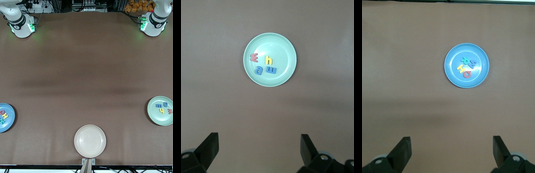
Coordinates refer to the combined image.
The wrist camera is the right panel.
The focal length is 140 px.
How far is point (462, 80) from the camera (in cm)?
62.6
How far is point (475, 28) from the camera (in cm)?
62.7
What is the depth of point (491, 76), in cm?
63.5
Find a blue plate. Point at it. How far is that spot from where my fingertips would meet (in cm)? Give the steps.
Where the fingertips would meet: pixel (452, 137), depth ≈ 16.4 cm
Blue plate: pixel (453, 70), depth ≈ 62.6 cm
Forward = object depth - fingertip depth = 62.6 - 16.4 = 46.2 cm
Right of the fingertips ≈ -2.6 cm
Down from the fingertips ≈ -13.4 cm
Distance = √(forward² + right² + down²) = √(46.2² + (-2.6)² + (-13.4)²) = 48.2 cm
